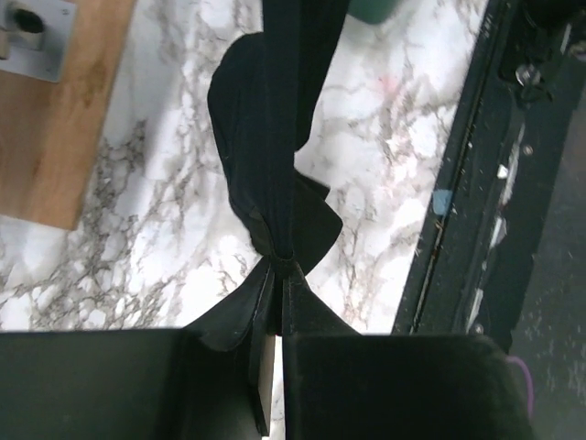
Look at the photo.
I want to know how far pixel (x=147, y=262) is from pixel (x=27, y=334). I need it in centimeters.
approx 44.3 cm

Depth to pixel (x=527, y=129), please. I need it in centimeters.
Estimated at 46.4 cm.

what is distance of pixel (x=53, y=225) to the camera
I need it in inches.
Close to 17.1 in.

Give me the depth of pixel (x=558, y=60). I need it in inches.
The camera is 18.3 in from pixel (x=558, y=60).

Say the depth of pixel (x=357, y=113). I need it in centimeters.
The depth is 46.0 cm.

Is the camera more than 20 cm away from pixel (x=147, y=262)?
Yep.

